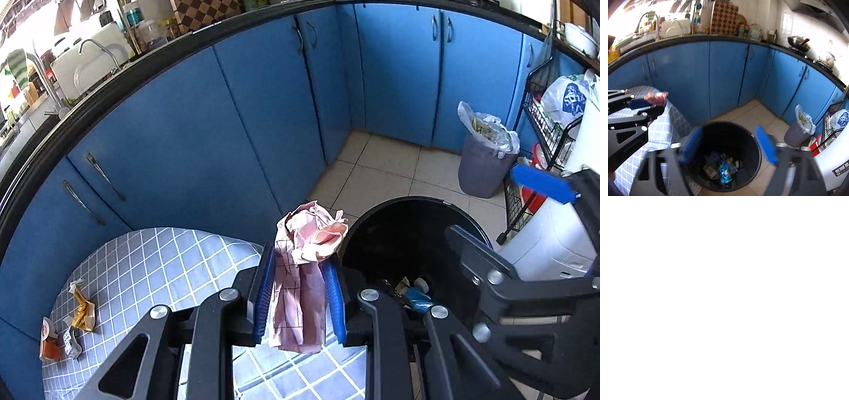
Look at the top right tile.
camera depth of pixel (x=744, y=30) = 102.7 cm
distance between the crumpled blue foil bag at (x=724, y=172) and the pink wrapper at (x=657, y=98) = 40.4 cm
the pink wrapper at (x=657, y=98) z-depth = 10.5 cm
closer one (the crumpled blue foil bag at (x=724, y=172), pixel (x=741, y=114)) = the crumpled blue foil bag at (x=724, y=172)
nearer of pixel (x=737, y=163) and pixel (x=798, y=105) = pixel (x=737, y=163)
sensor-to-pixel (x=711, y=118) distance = 95.3 cm
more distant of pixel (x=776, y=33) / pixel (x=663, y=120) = pixel (x=776, y=33)
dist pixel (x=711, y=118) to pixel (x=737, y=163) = 62.5 cm
